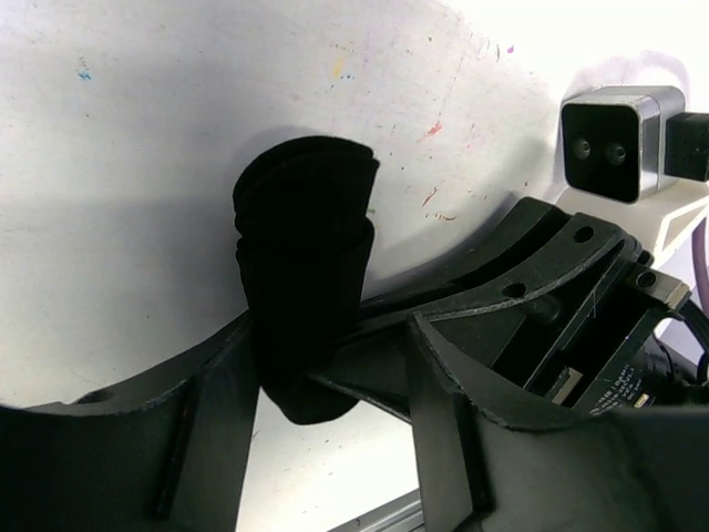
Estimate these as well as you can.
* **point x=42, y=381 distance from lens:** 4.8 in
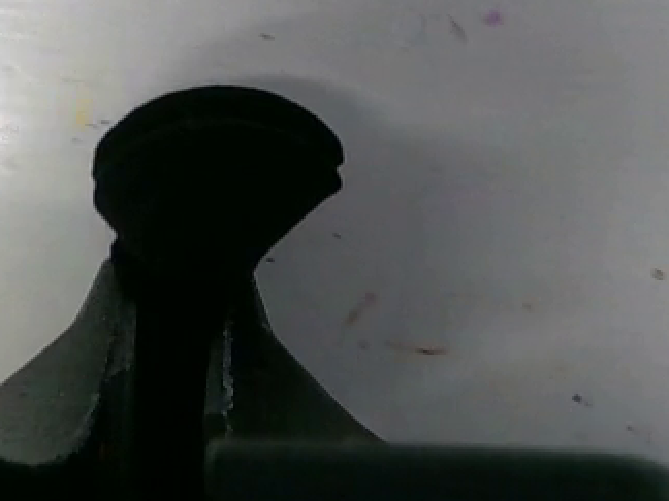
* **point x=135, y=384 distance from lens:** 3.5 in
